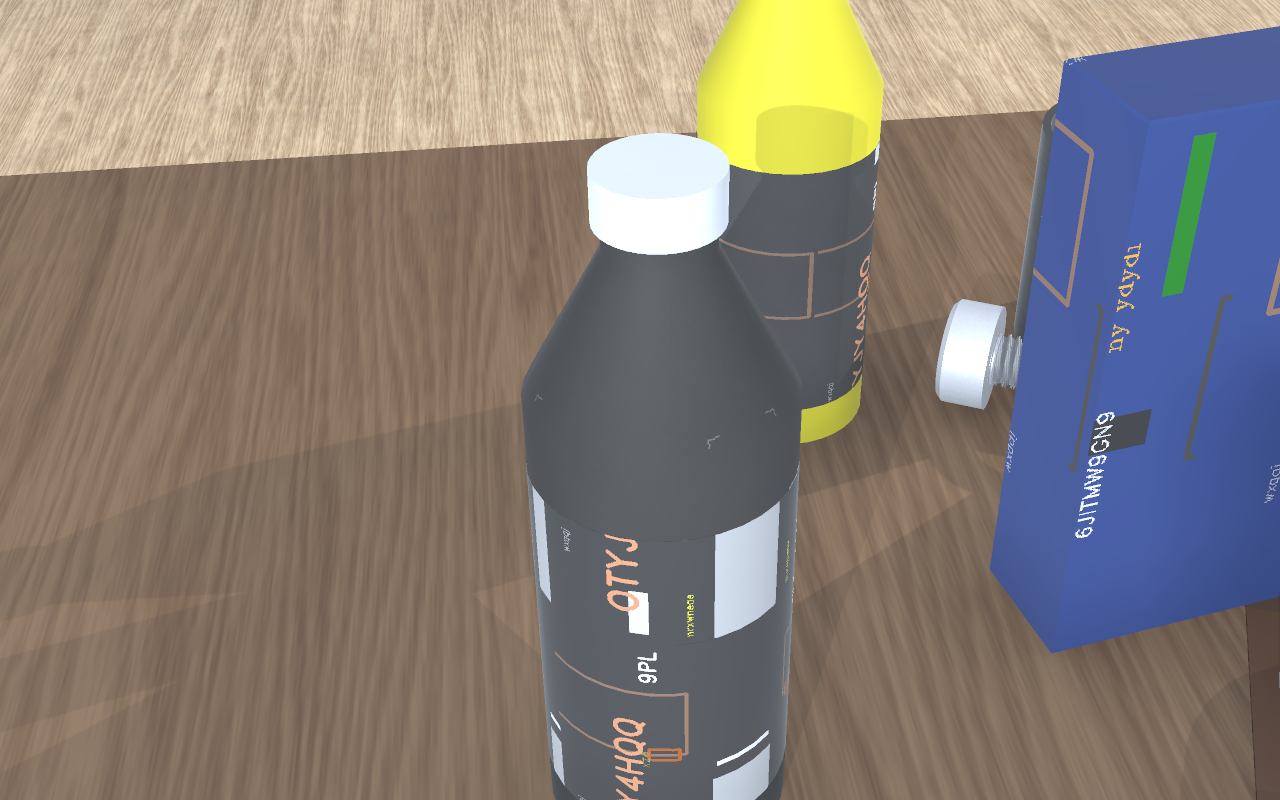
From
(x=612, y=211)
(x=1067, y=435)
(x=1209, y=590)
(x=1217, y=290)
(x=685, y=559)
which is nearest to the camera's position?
(x=612, y=211)

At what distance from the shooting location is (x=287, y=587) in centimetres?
50.7

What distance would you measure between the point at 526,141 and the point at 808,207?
200.9 cm

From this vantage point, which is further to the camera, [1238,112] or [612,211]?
[1238,112]

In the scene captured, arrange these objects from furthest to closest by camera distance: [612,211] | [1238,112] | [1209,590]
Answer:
[1209,590] → [1238,112] → [612,211]

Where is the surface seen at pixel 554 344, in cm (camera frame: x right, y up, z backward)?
(-1.9, 1.2, -35.2)

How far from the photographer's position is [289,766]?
446 mm

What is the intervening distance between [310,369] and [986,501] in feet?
0.852

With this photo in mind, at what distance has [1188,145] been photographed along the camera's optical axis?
379mm

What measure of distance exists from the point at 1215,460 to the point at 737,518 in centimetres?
17.0

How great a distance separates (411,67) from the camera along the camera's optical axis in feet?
8.897

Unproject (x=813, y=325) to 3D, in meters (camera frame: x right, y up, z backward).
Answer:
(0.059, 0.025, -0.535)

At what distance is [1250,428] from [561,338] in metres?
0.212

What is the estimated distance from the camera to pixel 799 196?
505 mm

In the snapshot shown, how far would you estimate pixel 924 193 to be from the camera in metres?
0.712

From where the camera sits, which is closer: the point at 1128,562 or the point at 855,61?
the point at 1128,562

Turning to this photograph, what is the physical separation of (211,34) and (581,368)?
8.858ft

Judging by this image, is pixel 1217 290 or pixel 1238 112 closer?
pixel 1238 112

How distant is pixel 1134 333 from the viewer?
0.408 m

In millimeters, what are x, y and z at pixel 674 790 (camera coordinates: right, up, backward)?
(9, -99, -398)

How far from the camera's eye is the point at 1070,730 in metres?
0.451

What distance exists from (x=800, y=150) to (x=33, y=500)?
0.289 metres

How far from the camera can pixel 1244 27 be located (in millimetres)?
2778
